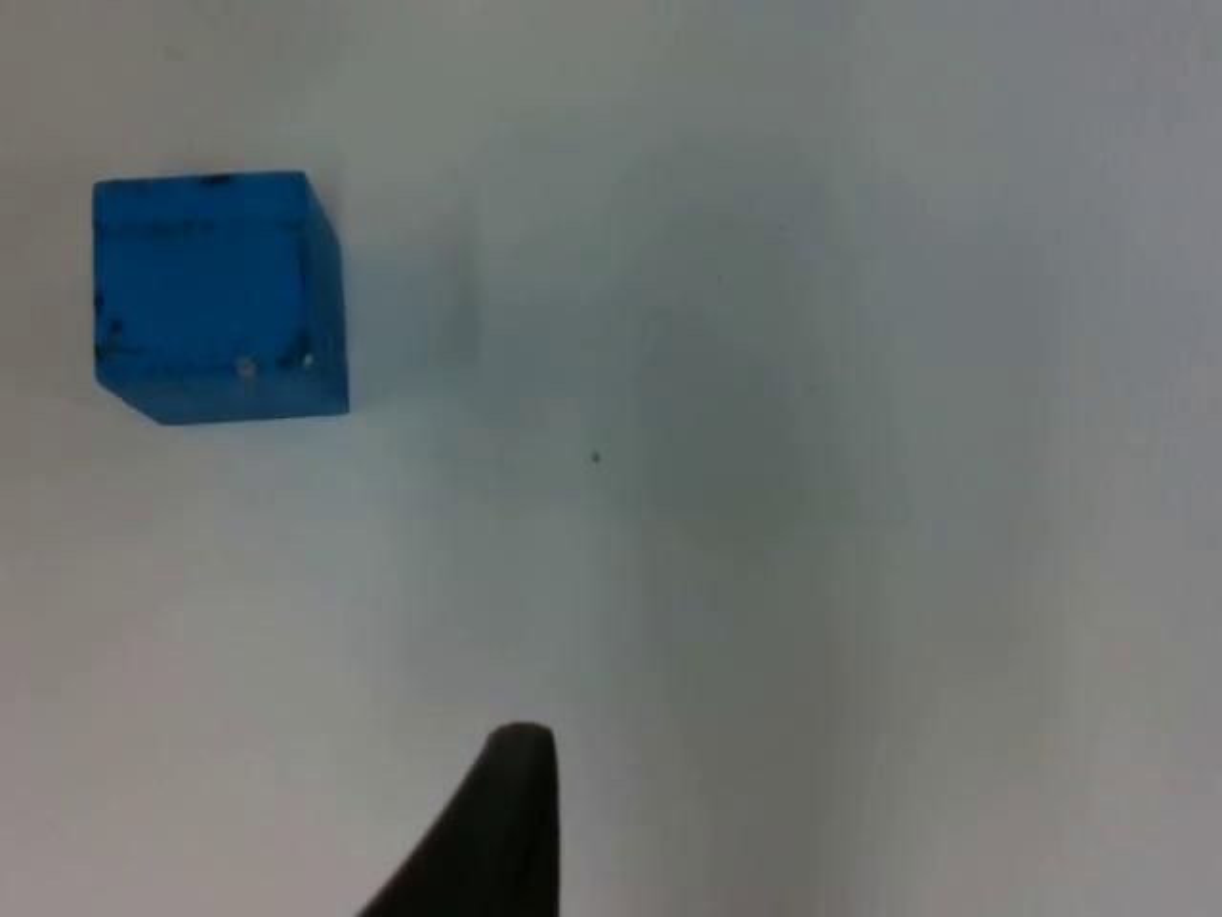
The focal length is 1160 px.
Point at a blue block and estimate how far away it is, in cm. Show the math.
Location: (218, 276)
Opposite edges: (94, 305), (342, 292)
Apparent span = sqrt((342 - 94)^2 + (305 - 292)^2) = 248 px
Real span: about 6.3 cm
Distance = focal length * real span / apparent span = 1160 * 6.3 / 248 = 29.5 cm
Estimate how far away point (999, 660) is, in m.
0.32
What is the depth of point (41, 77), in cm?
33.4
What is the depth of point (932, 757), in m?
0.32
